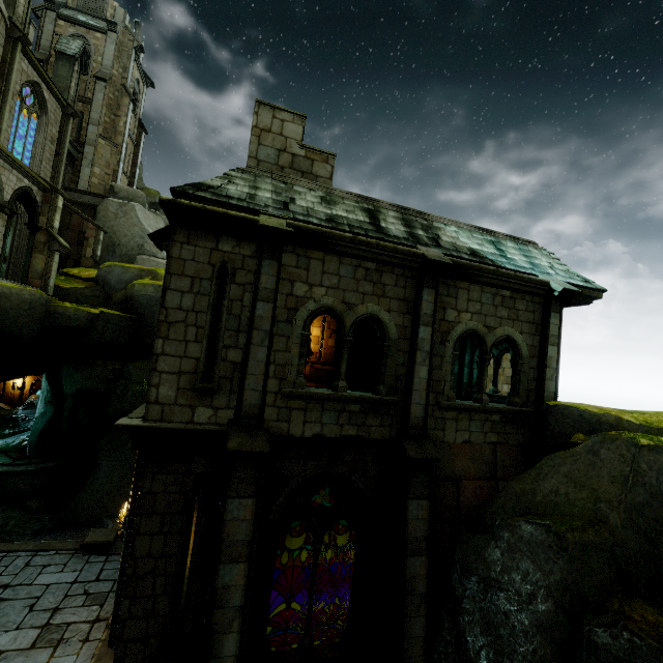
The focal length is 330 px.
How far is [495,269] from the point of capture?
27.0 ft

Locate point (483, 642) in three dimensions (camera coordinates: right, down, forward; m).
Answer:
(2.78, 5.69, 6.06)

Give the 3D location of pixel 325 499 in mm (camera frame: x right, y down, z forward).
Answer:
(-277, 8173, 16094)

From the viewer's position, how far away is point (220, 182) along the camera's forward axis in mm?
7227

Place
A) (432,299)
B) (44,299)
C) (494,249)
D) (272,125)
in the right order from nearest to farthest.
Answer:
(432,299), (272,125), (494,249), (44,299)

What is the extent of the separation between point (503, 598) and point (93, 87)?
3789cm

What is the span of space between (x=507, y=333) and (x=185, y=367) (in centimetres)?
771

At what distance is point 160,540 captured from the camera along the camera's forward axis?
256 inches

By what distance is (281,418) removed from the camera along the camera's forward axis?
22.4 feet

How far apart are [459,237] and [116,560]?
14.4m

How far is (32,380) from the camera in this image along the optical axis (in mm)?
35906

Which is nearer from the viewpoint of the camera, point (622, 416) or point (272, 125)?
point (622, 416)

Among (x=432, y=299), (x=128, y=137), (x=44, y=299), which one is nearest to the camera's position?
(x=432, y=299)

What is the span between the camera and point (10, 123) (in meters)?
18.3

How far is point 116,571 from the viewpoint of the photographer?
32.9 ft

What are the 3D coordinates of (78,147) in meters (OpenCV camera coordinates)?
(-19.42, -14.10, 25.42)

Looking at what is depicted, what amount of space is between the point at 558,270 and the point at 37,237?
23369mm

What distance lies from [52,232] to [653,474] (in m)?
24.3

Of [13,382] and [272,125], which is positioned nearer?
[272,125]

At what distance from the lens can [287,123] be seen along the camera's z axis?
8.64 meters

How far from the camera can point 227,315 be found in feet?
22.0

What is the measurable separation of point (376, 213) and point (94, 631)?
12.4 m

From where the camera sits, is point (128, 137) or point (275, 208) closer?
point (275, 208)
